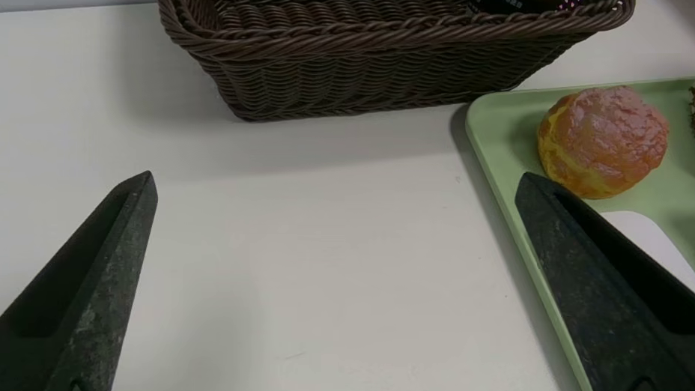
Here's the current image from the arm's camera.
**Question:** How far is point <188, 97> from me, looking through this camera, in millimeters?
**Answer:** 362 mm

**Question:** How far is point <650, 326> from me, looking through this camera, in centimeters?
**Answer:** 8.0 cm

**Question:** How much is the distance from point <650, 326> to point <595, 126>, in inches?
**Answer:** 10.4 in

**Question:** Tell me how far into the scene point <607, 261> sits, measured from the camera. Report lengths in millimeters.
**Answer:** 94 mm

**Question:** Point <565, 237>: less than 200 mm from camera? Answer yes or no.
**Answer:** Yes

